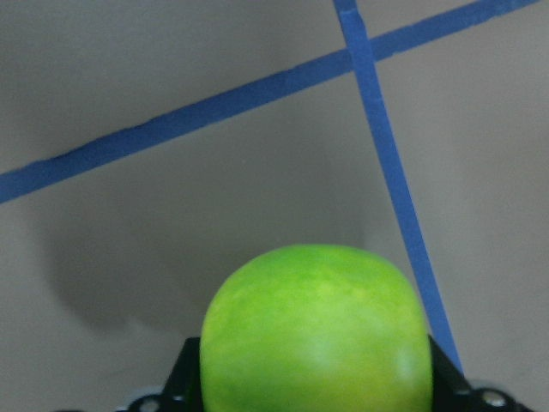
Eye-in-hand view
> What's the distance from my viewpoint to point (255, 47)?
around 158 mm
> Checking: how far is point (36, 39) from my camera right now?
around 140 mm
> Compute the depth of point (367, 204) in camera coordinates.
around 182 mm
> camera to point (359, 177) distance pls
around 178 mm
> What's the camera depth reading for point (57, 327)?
around 156 mm
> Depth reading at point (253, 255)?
around 172 mm
